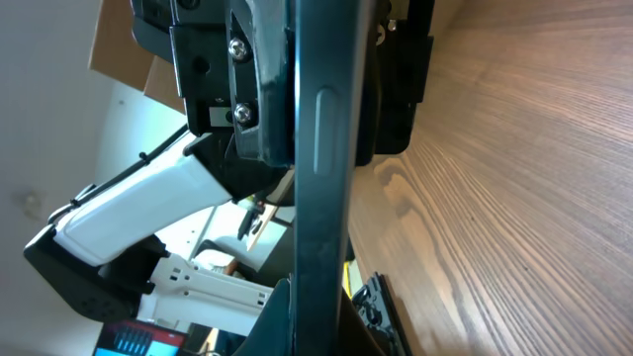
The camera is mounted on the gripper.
Checking: how far is the point at (290, 215) from my camera right now?

2.73 m, roughly.

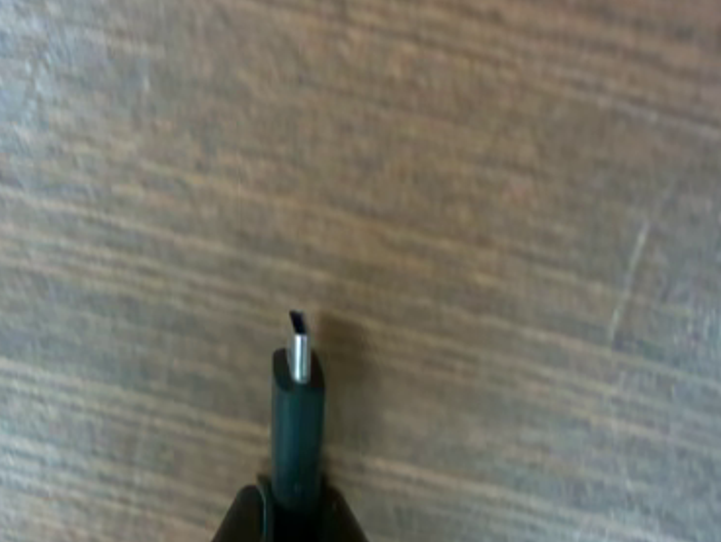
Checking: how far is the point at (6, 216) from my camera right now?

0.09 m, roughly.

